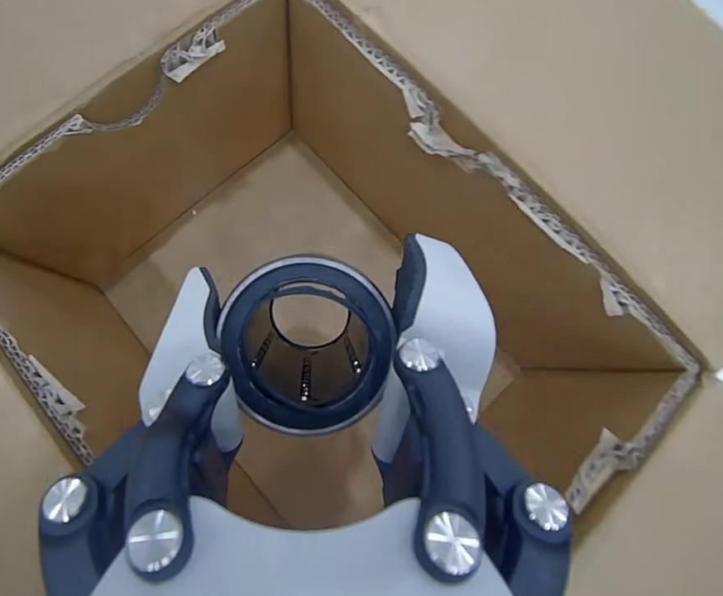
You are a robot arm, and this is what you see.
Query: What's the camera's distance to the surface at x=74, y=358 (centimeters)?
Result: roughly 18.8 centimeters
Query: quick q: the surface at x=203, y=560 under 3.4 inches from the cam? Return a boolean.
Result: true
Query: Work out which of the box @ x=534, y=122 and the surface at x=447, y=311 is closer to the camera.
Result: the surface at x=447, y=311
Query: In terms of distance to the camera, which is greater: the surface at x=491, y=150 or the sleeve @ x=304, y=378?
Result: the surface at x=491, y=150
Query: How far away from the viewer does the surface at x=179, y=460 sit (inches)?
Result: roughly 2.8 inches
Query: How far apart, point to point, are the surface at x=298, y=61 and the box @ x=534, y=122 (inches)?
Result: roughly 6.3 inches
